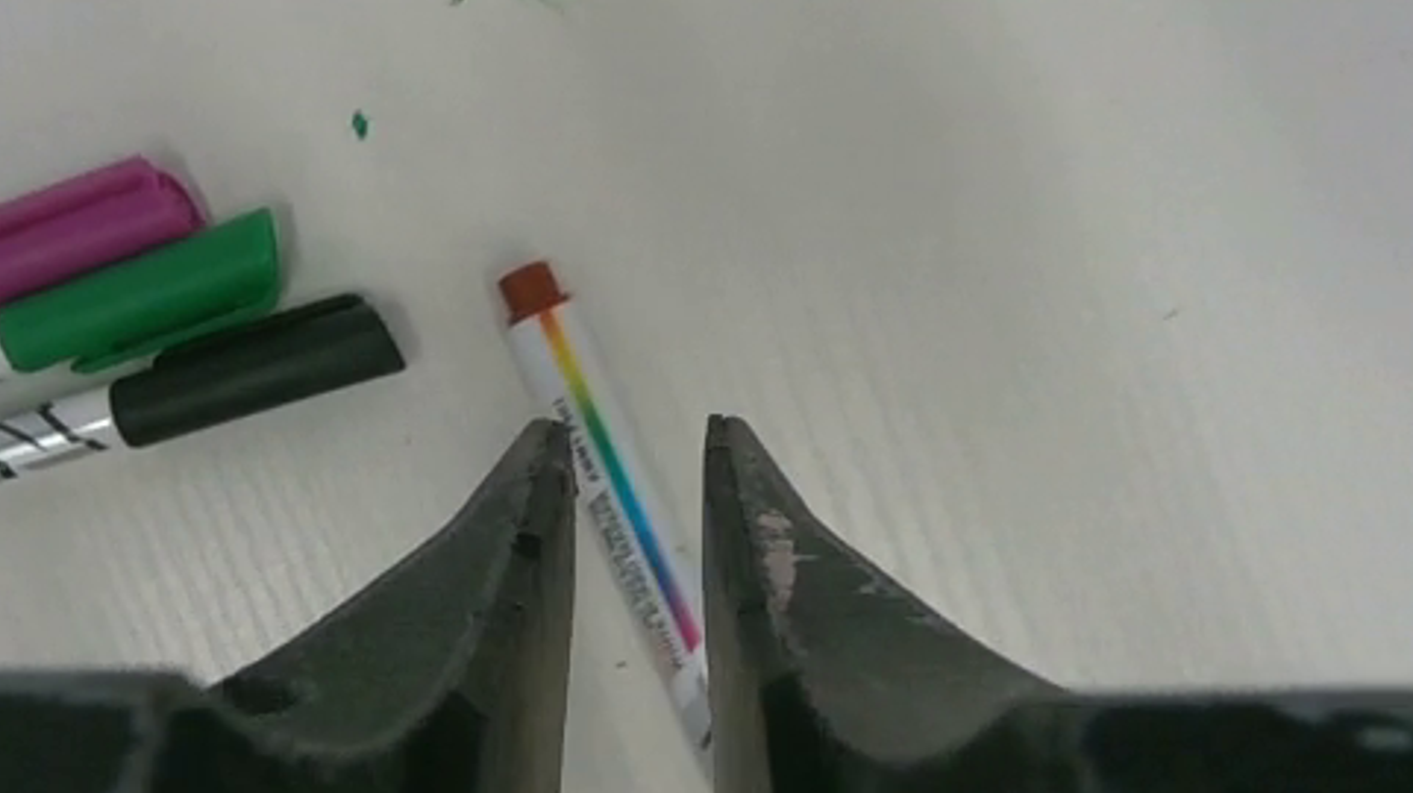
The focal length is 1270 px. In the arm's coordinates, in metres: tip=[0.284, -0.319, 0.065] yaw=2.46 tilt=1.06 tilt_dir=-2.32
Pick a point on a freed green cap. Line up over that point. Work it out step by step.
Freed green cap: at (198, 286)
Going straight down, the gripper lands at: (604, 462)
Offset right in the image ≈ -0.061 m
Offset up in the image ≈ 0.026 m
Image right, in the arm's axes = (cos(yaw), sin(yaw)) = (cos(2.46), sin(2.46)) = (-0.777, 0.630)
Image up, in the arm's axes = (-sin(yaw), cos(yaw)) = (-0.630, -0.777)
Move = offset right × image right + offset up × image up = -0.061 × (-0.777, 0.630) + 0.026 × (-0.630, -0.777) = (0.031, -0.059) m
Target = tip + move = (0.284, -0.319) + (0.031, -0.059) = (0.315, -0.378) m
Distance to move = √(0.031² + (-0.059)²) = 0.067 m
Lined up to begin with (within 0.02 m)? 0.067 ≥ 0.02, so no
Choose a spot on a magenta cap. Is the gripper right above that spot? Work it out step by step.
Magenta cap: at (118, 209)
Going straight down, the gripper lands at: (604, 462)
Offset right in the image ≈ -0.072 m
Offset up in the image ≈ 0.036 m
Image right, in the arm's axes = (cos(yaw), sin(yaw)) = (cos(2.46), sin(2.46)) = (-0.777, 0.630)
Image up, in the arm's axes = (-sin(yaw), cos(yaw)) = (-0.630, -0.777)
Move = offset right × image right + offset up × image up = -0.072 × (-0.777, 0.630) + 0.036 × (-0.630, -0.777) = (0.033, -0.073) m
Target = tip + move = (0.284, -0.319) + (0.033, -0.073) = (0.317, -0.392) m
Distance to move = √(0.033² + (-0.073)²) = 0.080 m
Lined up (within 0.02 m)? 0.080 ≥ 0.02, so no
